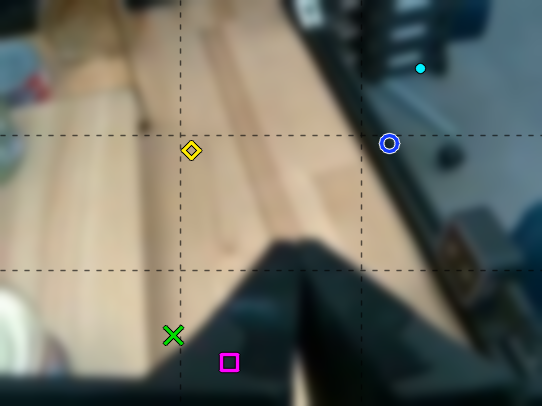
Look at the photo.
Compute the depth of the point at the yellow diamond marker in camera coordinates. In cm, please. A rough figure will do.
Looks like 48 cm.
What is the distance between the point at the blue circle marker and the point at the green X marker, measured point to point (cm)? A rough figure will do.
I get 23 cm.
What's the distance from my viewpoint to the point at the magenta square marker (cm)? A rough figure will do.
Maybe 6 cm.
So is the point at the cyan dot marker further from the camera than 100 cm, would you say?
No
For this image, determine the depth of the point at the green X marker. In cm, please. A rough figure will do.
38 cm from the camera.
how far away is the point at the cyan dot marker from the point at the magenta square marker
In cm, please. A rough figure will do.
Best guess: 80 cm.
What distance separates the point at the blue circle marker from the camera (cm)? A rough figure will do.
47 cm or so.
